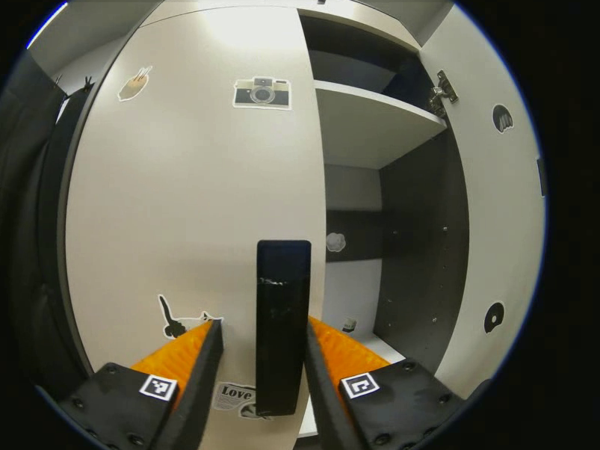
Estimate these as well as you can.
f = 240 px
* **depth reading for the point at (133,250) (cm):** 15.3
* **the pale shoe cabinet at (183,189) depth (from camera) (cm):** 16.7
* **the point at (347,344) depth from viewpoint (cm):** 11.2
* **the point at (133,250)–the pale shoe cabinet at (183,189) distance (cm):** 7.0
* **the point at (366,102) distance from lens (cm):** 24.0
